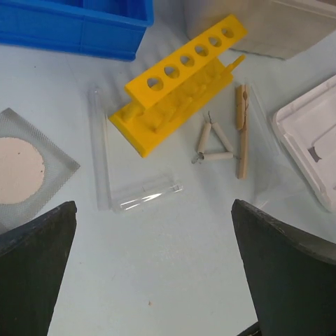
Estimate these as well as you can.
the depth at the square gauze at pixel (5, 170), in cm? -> 32.6 centimeters
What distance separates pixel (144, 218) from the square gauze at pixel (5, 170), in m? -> 0.187 meters
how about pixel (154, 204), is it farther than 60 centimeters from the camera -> no
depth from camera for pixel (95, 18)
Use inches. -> 13.3 inches
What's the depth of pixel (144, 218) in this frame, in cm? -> 37.7 centimeters
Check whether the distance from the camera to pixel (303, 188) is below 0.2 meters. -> no
